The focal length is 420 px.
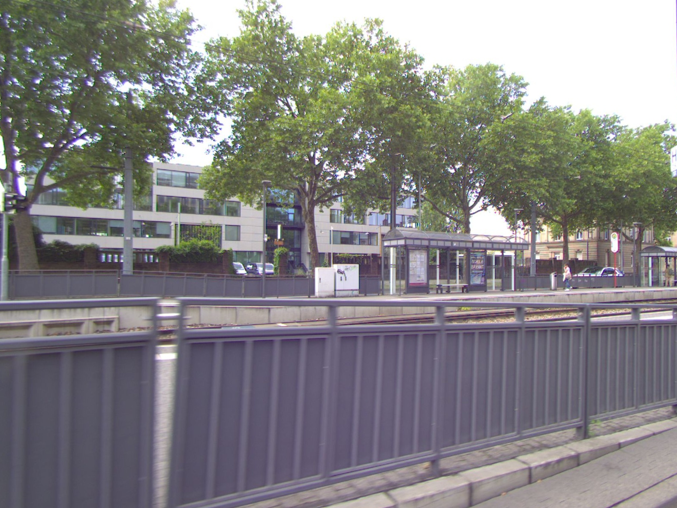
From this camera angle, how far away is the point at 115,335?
1048 centimetres

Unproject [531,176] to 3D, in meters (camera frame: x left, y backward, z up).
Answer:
(-13.22, -28.18, 5.10)

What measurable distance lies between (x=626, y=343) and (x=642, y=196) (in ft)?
138

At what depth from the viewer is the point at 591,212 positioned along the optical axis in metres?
45.5

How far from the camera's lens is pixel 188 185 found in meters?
66.5

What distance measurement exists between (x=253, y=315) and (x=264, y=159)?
12.4 metres

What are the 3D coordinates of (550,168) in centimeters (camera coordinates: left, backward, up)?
(-1522, -2953, 590)

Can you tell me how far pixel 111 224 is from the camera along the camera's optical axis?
203 ft

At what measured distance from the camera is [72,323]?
10.7 m

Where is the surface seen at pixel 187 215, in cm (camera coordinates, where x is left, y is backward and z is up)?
(2310, -6617, 571)

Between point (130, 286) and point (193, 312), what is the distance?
14.8 ft

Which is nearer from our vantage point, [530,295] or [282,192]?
[530,295]

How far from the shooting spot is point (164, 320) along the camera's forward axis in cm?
1175

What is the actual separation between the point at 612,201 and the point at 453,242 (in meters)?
28.2

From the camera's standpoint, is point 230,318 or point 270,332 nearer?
point 270,332

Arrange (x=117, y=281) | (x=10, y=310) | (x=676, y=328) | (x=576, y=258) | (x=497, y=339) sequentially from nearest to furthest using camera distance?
(x=676, y=328), (x=497, y=339), (x=10, y=310), (x=117, y=281), (x=576, y=258)

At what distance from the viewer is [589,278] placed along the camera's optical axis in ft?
92.6

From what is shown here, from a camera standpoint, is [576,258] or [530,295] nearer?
[530,295]

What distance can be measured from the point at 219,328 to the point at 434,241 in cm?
1131

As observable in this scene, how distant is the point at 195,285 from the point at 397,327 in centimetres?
833

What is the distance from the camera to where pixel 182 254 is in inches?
1318

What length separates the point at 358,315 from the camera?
13068mm

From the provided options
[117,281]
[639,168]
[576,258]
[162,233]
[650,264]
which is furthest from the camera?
[162,233]
